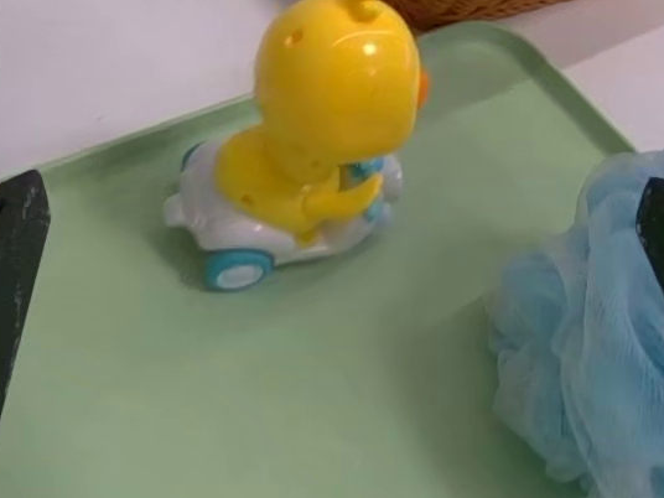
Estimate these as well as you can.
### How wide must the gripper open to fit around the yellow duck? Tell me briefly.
5.1 cm wide.

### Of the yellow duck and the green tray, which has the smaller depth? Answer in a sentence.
The nearer one is the yellow duck.

